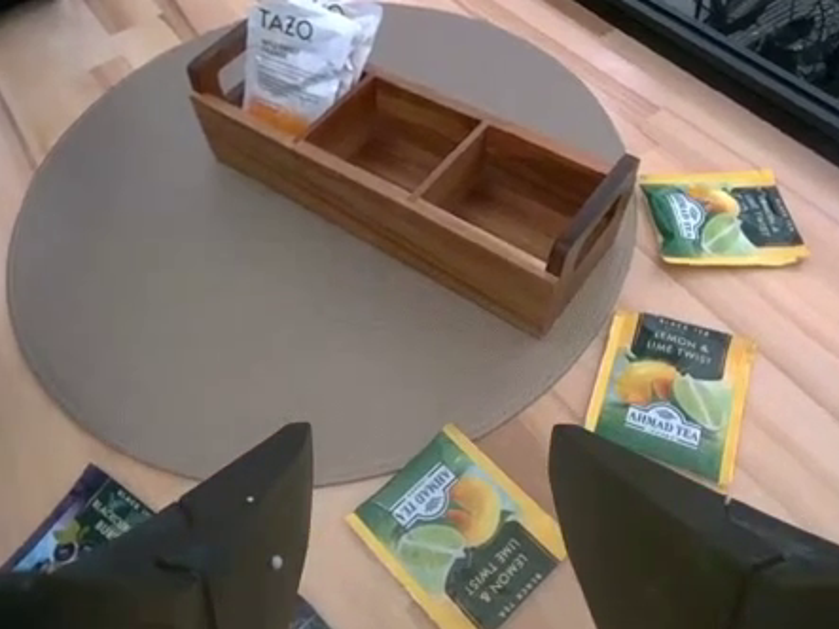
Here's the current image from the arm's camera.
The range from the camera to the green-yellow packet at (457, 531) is 27 centimetres.
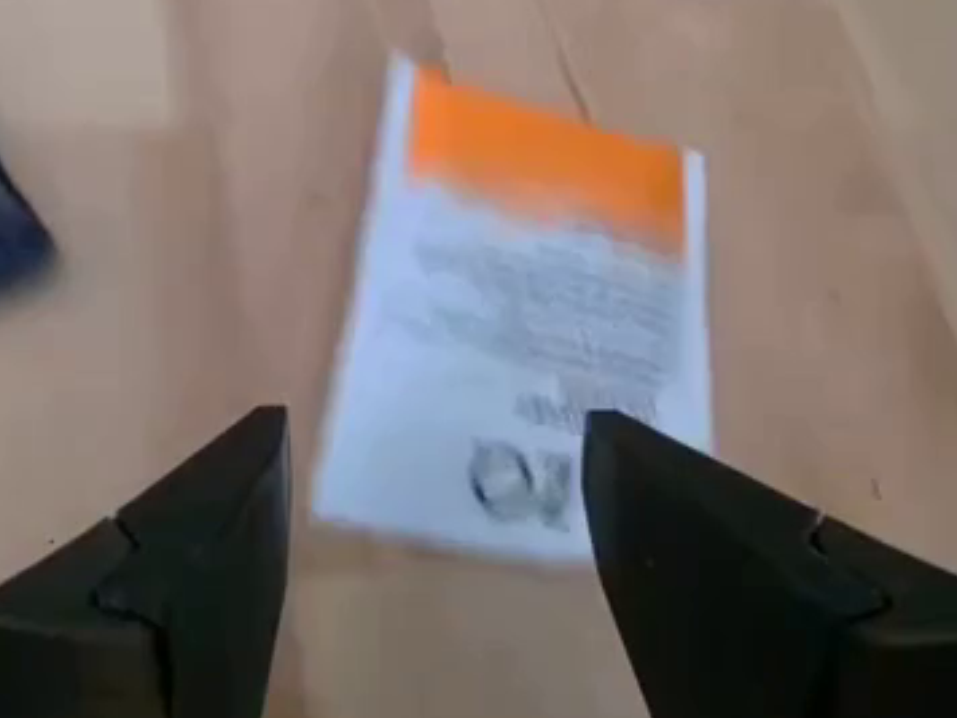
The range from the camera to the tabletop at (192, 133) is 15 centimetres.
